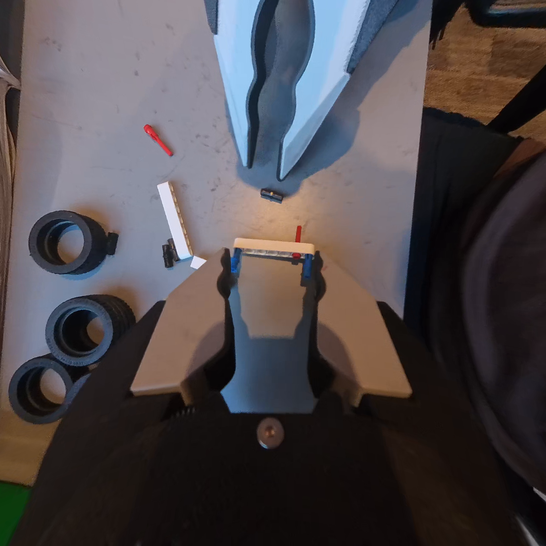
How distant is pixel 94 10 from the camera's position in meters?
0.17

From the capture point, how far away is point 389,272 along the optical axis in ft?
0.54

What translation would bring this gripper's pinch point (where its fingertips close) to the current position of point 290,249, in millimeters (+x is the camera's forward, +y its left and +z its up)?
(0, -12, 0)

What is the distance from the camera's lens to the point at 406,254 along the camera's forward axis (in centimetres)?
16.4

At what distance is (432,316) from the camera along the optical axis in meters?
0.25

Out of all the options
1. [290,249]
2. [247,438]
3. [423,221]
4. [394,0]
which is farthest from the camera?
[423,221]

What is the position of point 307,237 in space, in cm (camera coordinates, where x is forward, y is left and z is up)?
(16.5, -2.5, 2.6)

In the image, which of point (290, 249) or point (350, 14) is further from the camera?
point (290, 249)

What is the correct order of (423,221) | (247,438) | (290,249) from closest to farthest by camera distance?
(247,438), (290,249), (423,221)

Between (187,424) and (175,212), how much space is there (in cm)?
14.0

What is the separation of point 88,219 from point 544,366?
32.4 cm

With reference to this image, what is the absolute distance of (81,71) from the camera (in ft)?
0.55

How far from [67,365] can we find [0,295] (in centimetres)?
7.3

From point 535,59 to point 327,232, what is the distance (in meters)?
1.41

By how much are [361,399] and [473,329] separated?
199mm

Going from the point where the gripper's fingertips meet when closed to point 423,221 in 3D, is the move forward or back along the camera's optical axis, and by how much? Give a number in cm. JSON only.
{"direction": "forward", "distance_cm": 9.9}

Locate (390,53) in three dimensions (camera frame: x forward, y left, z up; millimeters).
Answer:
(169, -86, 162)

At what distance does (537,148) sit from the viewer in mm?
256

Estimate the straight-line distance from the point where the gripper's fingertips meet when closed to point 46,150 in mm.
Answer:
181

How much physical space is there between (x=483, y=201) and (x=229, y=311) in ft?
0.88

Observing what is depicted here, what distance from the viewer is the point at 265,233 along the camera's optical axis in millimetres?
165

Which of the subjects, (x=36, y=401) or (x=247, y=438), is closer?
(x=247, y=438)

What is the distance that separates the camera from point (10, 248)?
0.16m

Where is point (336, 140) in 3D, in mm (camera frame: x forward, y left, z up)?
(167, -46, 96)

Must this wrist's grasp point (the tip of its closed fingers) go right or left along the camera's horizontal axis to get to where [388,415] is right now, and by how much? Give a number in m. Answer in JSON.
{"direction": "right", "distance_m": 0.029}

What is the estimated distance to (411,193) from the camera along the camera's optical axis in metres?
0.17

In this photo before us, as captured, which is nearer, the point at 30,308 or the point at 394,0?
the point at 394,0
